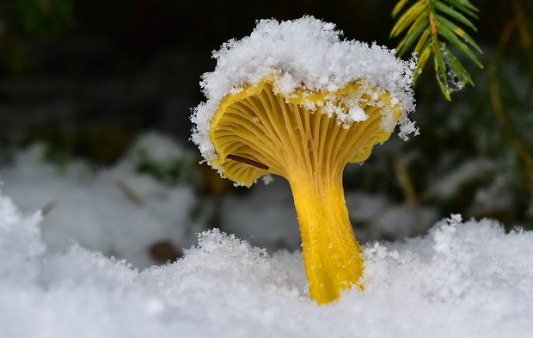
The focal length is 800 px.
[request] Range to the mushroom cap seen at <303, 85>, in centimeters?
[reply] ~18.4 centimeters
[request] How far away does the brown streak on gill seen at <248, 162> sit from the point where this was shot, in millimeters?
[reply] ~213 millimeters
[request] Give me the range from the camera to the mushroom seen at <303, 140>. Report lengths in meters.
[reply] ~0.199 meters
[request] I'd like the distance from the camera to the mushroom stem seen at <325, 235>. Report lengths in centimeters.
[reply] ~20.0 centimeters
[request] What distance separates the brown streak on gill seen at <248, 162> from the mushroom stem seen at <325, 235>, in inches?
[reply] ~1.2 inches
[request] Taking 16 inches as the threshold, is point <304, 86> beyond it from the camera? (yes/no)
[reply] No
